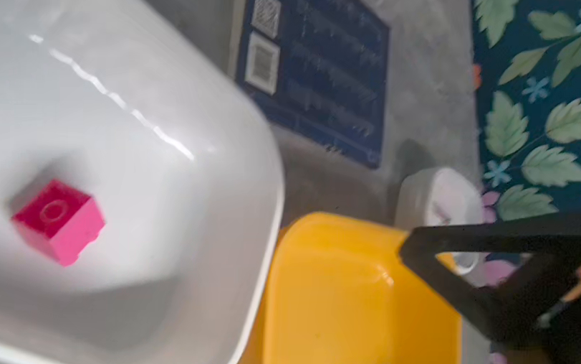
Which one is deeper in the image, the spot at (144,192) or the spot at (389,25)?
The spot at (389,25)
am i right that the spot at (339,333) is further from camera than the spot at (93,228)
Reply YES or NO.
YES
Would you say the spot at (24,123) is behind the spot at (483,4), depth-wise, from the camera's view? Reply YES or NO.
NO
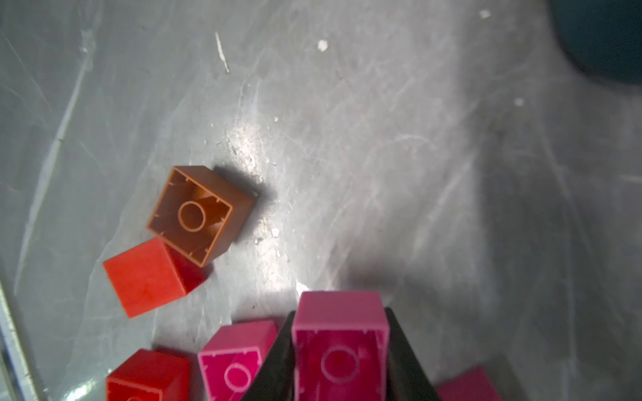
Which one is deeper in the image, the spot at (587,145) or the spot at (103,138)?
The spot at (103,138)
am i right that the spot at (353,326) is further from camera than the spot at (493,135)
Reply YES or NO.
NO
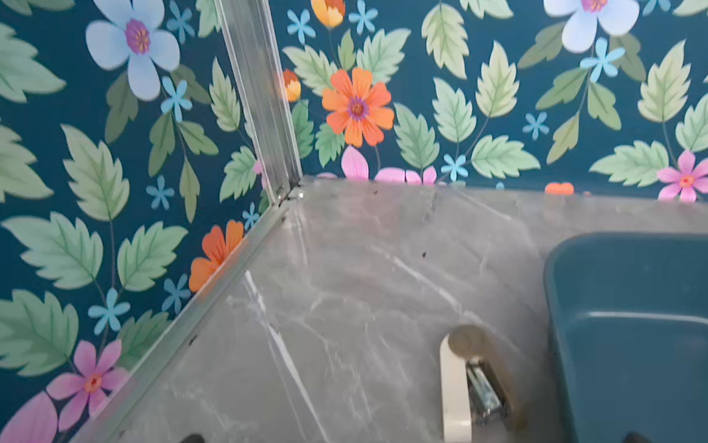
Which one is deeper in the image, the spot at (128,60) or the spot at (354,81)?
The spot at (354,81)
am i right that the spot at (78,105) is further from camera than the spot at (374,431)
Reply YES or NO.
YES
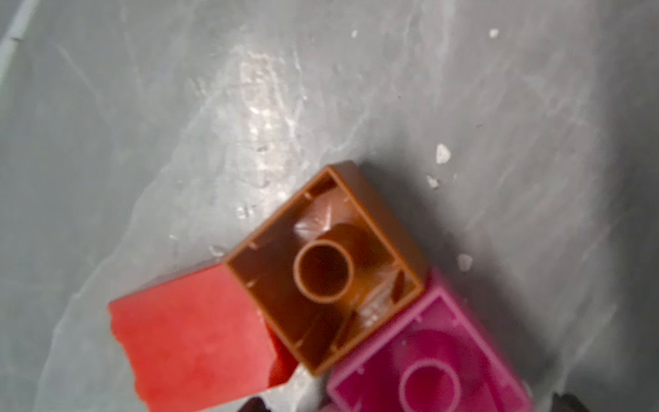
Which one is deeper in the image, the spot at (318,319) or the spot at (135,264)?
The spot at (135,264)
